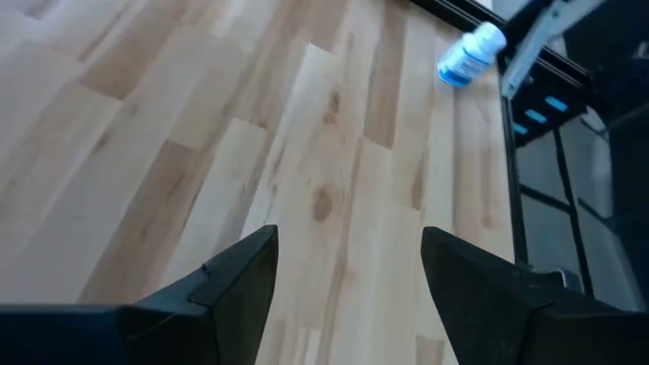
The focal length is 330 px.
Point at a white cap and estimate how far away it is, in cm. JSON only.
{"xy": [490, 37], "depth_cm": 41.8}
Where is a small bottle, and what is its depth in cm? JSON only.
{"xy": [470, 57], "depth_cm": 43.6}
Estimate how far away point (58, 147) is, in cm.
24.8
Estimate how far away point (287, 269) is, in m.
0.28
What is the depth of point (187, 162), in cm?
28.4
